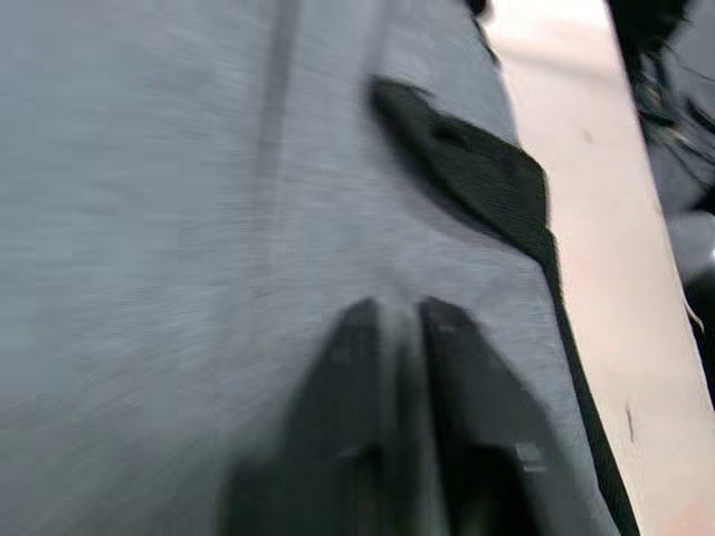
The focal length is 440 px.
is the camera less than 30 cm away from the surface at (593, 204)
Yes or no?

Yes

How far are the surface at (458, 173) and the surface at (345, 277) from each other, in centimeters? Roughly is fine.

5 cm

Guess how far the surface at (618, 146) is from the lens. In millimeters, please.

207 mm

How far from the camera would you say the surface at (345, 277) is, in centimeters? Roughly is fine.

11 cm

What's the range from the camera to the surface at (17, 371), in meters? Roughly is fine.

0.08 m

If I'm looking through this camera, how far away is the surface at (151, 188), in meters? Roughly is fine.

0.11 m

